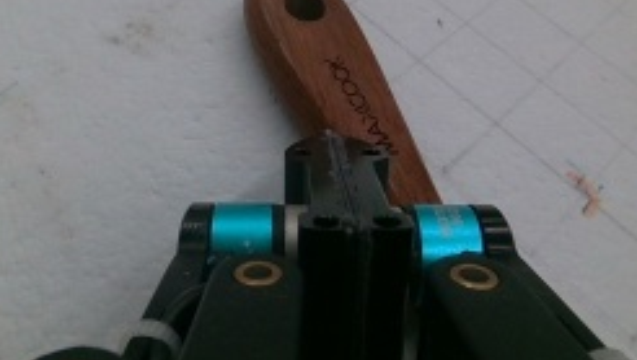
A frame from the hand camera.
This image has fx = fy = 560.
[request] whether pixel (288, 16) is farther from the viewer than pixel (3, 340)
Reply YES or NO.
[reply] YES
[request] So how far away from us is the spoon at (306, 42) in this picture (cm)? No need to be exact.
[reply] 11 centimeters
[request] Judging from the image, how far is pixel (50, 345) from the spoon at (306, 42) (cm)? No need to be exact.
[reply] 7 centimeters
[request] How far away from the viewer does pixel (529, 89) sit (cm)? No need to be exact.
[reply] 14 centimeters
[request] Which one's nearer, pixel (229, 273) or pixel (519, 19)?
[reply] Pixel (229, 273)
[request] Depth of pixel (50, 345) from the viewer (cm)? No need to be exact.
[reply] 9 centimeters
[request] Find the distance between pixel (236, 84) and the camera. Use cm. No need to be exact.
[reply] 13 centimeters
